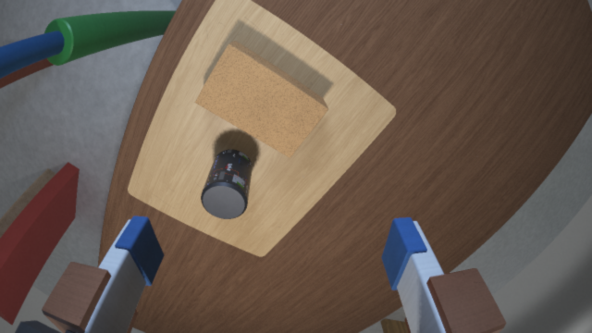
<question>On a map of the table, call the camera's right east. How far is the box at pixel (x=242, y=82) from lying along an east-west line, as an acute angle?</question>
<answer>36 degrees</answer>
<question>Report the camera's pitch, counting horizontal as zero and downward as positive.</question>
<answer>58 degrees</answer>
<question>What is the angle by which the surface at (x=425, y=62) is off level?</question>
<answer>0 degrees</answer>
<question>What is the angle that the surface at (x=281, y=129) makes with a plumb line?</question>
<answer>90 degrees</answer>
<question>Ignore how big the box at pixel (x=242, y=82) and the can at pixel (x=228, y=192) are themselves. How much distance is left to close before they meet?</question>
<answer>6.1 centimetres</answer>
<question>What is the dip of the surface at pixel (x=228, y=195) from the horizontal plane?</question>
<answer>0 degrees</answer>
